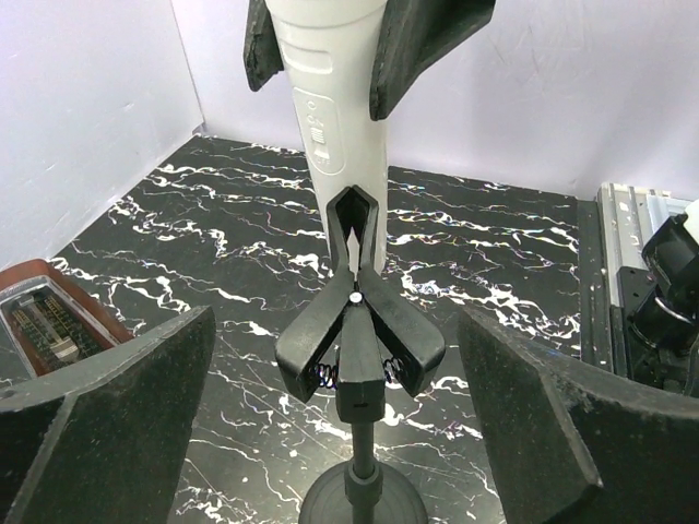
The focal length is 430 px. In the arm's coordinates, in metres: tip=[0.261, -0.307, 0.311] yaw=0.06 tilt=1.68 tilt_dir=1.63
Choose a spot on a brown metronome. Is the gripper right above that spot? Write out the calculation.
Brown metronome: pixel (57, 326)
Going straight down, the gripper lands at: (336, 317)
Error right in the image ≈ -0.220 m
Error up in the image ≈ 0.104 m (measured parallel to the ground, though from here the point appears below the landing spot)
Image right, in the arm's axes = (cos(yaw), sin(yaw)) = (cos(0.06), sin(0.06)) = (0.998, 0.060)
Image up, in the arm's axes = (-sin(yaw), cos(yaw)) = (-0.060, 0.998)
Move = error right · image right + error up · image up = -0.220 · (0.998, 0.060) + 0.104 · (-0.060, 0.998) = (-0.226, 0.091) m
New position = tip + move = (0.261, -0.307) + (-0.226, 0.091) = (0.035, -0.216) m
Length of the move = √((-0.226)² + 0.091²) = 0.244 m
Lined up (within 0.02 m)? 0.244 ≥ 0.02, so no
